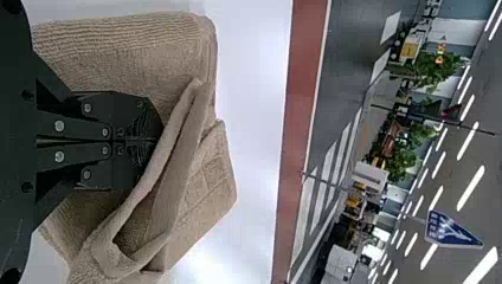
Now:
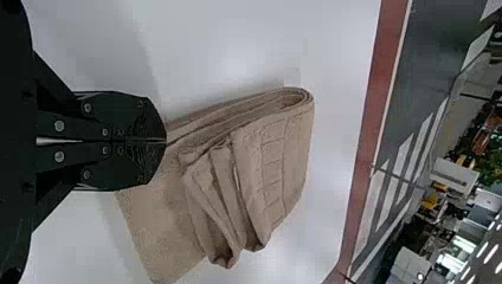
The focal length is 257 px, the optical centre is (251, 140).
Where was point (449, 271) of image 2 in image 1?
[371, 260]
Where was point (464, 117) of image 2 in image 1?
[375, 125]
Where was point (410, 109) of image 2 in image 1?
[332, 119]
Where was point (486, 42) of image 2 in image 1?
[385, 61]
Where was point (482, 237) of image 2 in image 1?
[394, 226]
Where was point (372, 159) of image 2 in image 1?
[302, 167]
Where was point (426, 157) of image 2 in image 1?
[348, 163]
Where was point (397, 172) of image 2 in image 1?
[325, 177]
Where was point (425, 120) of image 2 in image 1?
[344, 129]
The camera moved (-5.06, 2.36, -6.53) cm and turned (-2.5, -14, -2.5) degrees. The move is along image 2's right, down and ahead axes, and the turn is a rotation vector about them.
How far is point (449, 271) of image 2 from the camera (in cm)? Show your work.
In image 1: (371, 260)
Lens distortion: small
Without the rotation = (371, 260) rotated by (2.5, 14, 2.5) degrees = (449, 272)
Disparity in y = 272 − 271 = 1 px, too small to triangulate
Estimated depth ≈ 874.4 cm
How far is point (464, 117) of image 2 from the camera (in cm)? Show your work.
In image 1: (375, 125)
Lens distortion: small
Without the rotation = (375, 125) rotated by (2.5, 14, 2.5) degrees = (466, 118)
Disparity in x = 466 − 464 = 2 px, too small to triangulate
Estimated depth ≈ 796.0 cm
